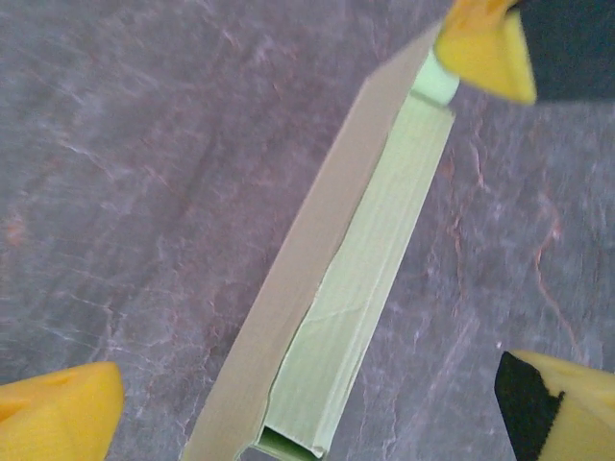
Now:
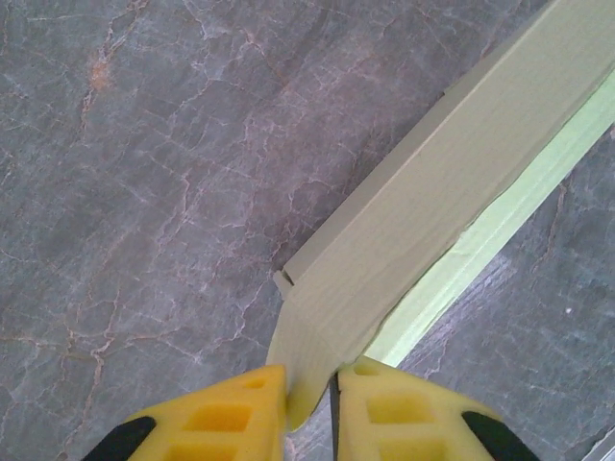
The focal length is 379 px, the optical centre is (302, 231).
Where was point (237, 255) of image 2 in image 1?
[169, 370]
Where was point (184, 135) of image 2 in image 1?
[101, 268]
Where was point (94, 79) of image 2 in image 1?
[11, 236]
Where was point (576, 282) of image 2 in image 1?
[496, 317]
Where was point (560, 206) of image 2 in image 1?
[459, 252]
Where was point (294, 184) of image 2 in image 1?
[213, 289]
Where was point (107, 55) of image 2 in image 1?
[21, 213]
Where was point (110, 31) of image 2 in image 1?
[22, 193]
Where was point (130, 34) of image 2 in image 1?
[42, 191]
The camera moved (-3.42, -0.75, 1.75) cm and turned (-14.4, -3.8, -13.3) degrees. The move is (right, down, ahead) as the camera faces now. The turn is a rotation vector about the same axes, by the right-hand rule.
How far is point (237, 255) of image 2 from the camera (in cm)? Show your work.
Match in image 1: (169, 370)
Lens distortion: small
With the camera's turn undone = (169, 370) rotated by (14.4, 3.8, 13.3) degrees = (186, 240)
Disparity in x = 186 - 237 = -51 px
Pixels from centre = 186 - 302 = -116 px
Depth = (focal length × move right - pixels from centre × move ahead) / disparity = (379 × (-3.42) - (-116) × 1.75) / (-51) = (-1296.18 - (-203)) / (-51) = -1093.18 / (-51) = 21.4 cm
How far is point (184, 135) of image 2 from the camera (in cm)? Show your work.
Match in image 1: (101, 268)
Lens distortion: small
With the camera's turn undone = (101, 268) rotated by (14.4, 3.8, 13.3) degrees = (136, 129)
Disparity in x = 136 - 184 = -48 px
Pixels from centre = 136 - 302 = -166 px
Depth = (focal length × move right - pixels from centre × move ahead) / disparity = (379 × (-3.42) - (-166) × 1.75) / (-48) = (-1296.18 - (-290.5)) / (-48) = -1005.68 / (-48) = 21.0 cm
